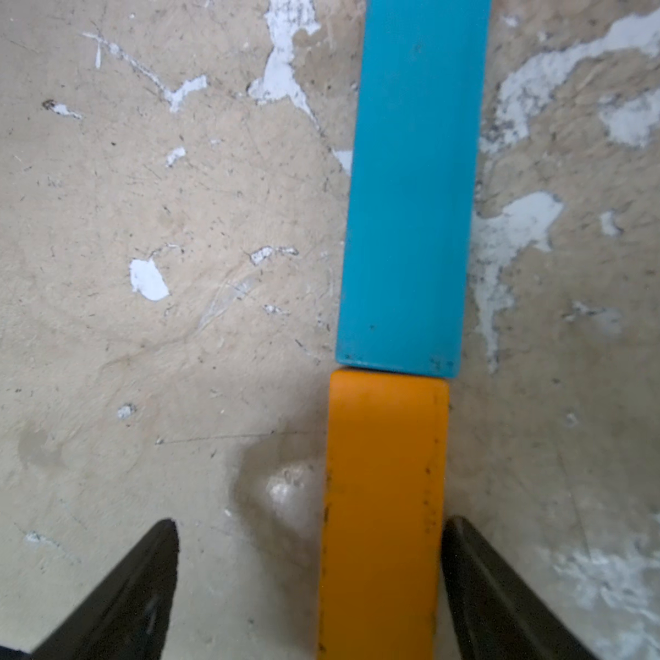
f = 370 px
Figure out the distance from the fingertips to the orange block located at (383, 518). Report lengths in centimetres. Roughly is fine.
2 centimetres
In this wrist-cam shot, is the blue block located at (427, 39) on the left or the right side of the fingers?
Right
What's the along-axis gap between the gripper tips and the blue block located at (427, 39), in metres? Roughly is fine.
0.05 metres
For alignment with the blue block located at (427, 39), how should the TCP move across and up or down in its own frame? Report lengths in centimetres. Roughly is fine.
Right: 3 centimetres; up: 11 centimetres
